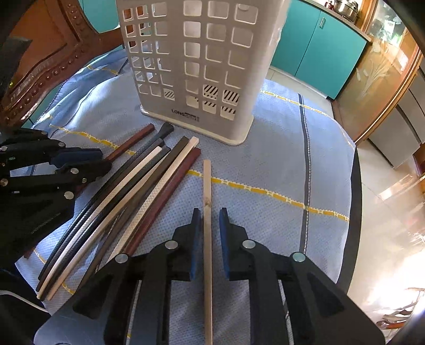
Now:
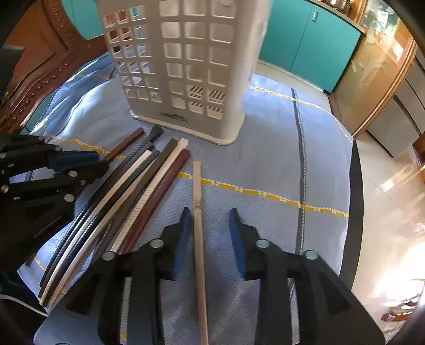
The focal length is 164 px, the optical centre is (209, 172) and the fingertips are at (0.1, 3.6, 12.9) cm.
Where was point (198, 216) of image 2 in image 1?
[207, 213]
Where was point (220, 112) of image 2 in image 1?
[232, 113]
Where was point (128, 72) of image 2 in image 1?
[143, 68]
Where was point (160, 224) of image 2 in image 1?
[169, 220]
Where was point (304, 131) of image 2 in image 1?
[309, 136]
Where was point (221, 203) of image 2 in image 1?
[230, 202]
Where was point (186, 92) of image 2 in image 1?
[201, 91]
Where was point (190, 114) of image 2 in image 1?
[202, 113]
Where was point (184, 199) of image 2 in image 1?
[194, 196]
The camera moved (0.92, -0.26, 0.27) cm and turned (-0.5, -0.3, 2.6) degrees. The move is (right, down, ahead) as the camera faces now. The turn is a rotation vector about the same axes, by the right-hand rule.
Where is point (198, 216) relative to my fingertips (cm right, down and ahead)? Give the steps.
Match in image 1: (207, 213)
Lens distortion: small
Without the rotation = (207, 213) rotated by (0.5, 0.3, -2.6) degrees = (210, 212)
Shift in x = 210 - 198 = 12 px
Pixels from centre = 210 - 209 = 1 px
Depth = (focal length × move right - pixels from centre × move ahead) / shift = (164 × 0.92 - 1 × 0.27) / 12 = (150.88 - 0.27) / 12 = 150.61 / 12 = 12.6 cm
Right of the camera = (x - centre x) × depth / focal length = (198 - 209) × 12.6 / 164 = -0.8 cm
Down from the camera = (y - centre y) × depth / focal length = (216 - 172) × 12.6 / 164 = 3.4 cm
From the fingertips = (right, down, depth) - fingertips = (-0.8, 3.4, 12.6) - (0.1, 3.6, 12.9) = (-0.9, -0.2, -0.3) cm
Between the fingers? yes
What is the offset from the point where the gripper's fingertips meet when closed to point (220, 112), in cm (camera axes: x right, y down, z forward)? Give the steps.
Match in image 1: (232, 113)
Lens distortion: too large to triangulate
Depth ≈ 12.8 cm
Right of the camera ≈ 0.8 cm
Down from the camera ≈ -4.9 cm
From the fingertips = (right, down, depth) - fingertips = (0.8, -4.9, 12.8) - (0.1, 3.6, 12.9) = (0.7, -8.5, -0.1) cm
Between the fingers? no
